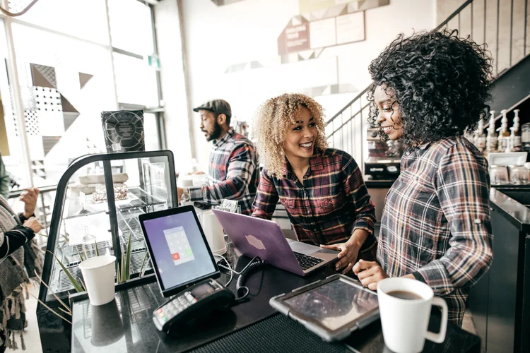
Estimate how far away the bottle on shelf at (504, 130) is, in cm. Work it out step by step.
Endpoints: (505, 109), (502, 152)
Real span ≈ 38.7 cm
Span in pixels = √((505 - 502)² + (152 - 109)²) = 43 px
Focal length ≈ 320 px
Distance from the camera = focal length · real span / span in pixels = 320 · 38.7 / 43 = 288.0 cm
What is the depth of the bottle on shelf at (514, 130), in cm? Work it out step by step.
Endpoints: (514, 109), (514, 151)
Real span ≈ 37.1 cm
Span in pixels = 151 - 109 = 42 px
Distance from the camera = focal length · real span / span in pixels = 320 · 37.1 / 42 = 282.7 cm
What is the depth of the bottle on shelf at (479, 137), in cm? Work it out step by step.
Endpoints: (481, 118), (481, 152)
Real span ≈ 31.9 cm
Span in pixels = 152 - 118 = 34 px
Distance from the camera = focal length · real span / span in pixels = 320 · 31.9 / 34 = 300.2 cm
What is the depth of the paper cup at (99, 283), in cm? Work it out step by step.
Endpoints: (97, 256), (97, 306)
Real span ≈ 13.7 cm
Span in pixels = 306 - 256 = 50 px
Distance from the camera = focal length · real span / span in pixels = 320 · 13.7 / 50 = 87.7 cm
